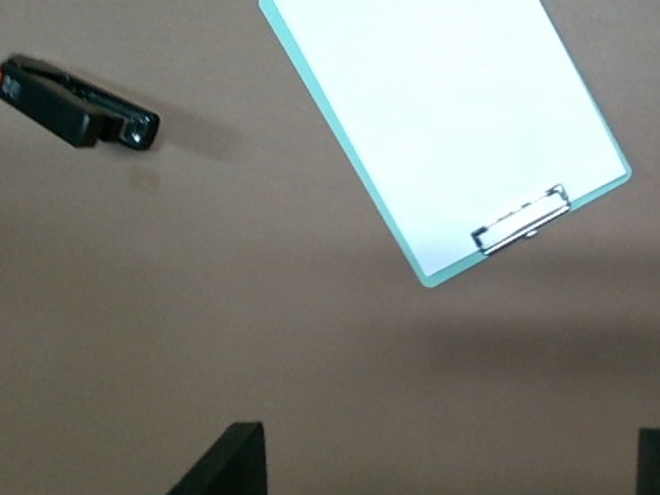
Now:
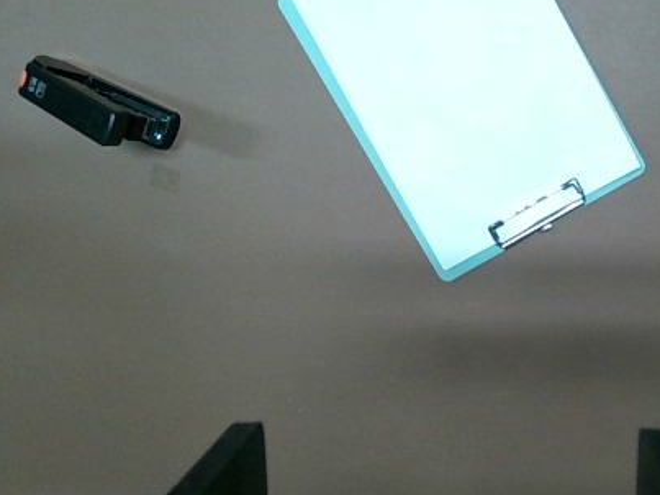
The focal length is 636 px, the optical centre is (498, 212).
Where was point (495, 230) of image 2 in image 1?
[478, 236]
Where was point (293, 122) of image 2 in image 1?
[274, 124]
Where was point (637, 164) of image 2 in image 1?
[624, 171]
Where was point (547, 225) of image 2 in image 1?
[531, 232]
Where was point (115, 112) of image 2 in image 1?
[89, 113]
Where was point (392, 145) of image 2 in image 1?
[374, 148]
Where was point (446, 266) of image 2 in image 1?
[428, 272]
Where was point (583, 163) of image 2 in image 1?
[568, 168]
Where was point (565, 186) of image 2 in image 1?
[550, 192]
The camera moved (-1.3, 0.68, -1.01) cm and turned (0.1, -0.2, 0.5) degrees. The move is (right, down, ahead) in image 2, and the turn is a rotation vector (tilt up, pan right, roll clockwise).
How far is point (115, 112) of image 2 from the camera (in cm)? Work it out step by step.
Same point in image 1: (89, 113)
Lens distortion: small
Corrected for the turn = (89, 113) rotated by (-0.1, 0.2, -0.5) degrees = (91, 118)
Disparity in x = 91 - 115 = -24 px
Pixels from centre = 91 - 498 = -407 px
Depth = (focal length · move right - pixels from centre · move ahead) / disparity = (636 · (-1.3) - (-407) · (-1.01)) / (-24) = (-826.8 - 411.07) / (-24) = -1237.87 / (-24) = 51.6 cm
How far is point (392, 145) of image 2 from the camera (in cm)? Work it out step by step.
Same point in image 1: (374, 148)
Lens distortion: small
Corrected for the turn = (374, 148) rotated by (-0.1, 0.2, -0.5) degrees = (376, 150)
Disparity in x = 376 - 392 = -16 px
Pixels from centre = 376 - 498 = -122 px
Depth = (focal length · move right - pixels from centre · move ahead) / disparity = (636 · (-1.3) - (-122) · (-1.01)) / (-16) = (-826.8 - 123.22) / (-16) = -950.02 / (-16) = 59.4 cm
